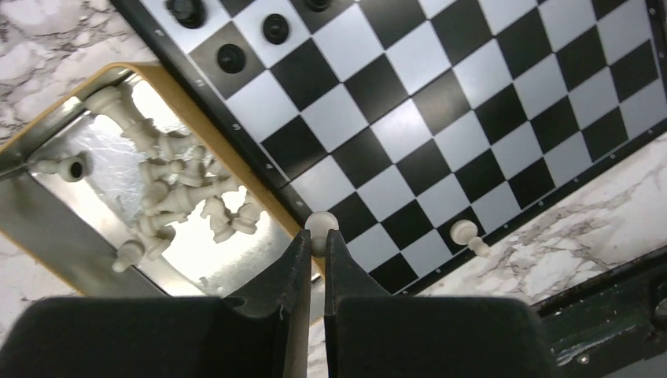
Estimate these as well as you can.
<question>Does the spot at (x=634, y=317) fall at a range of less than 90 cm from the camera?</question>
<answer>Yes.</answer>
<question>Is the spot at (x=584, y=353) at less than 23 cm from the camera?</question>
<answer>No.</answer>
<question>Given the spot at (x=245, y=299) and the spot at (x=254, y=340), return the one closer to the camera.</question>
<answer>The spot at (x=254, y=340).</answer>
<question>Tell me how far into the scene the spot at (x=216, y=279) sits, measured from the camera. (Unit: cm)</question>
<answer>Around 26.0 cm.</answer>
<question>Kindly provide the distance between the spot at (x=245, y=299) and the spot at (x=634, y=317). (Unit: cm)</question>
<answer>Around 44.7 cm.</answer>
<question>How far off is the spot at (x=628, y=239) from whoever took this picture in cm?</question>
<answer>Around 31.3 cm.</answer>
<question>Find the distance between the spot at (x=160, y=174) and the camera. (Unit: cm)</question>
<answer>Around 21.6 cm.</answer>
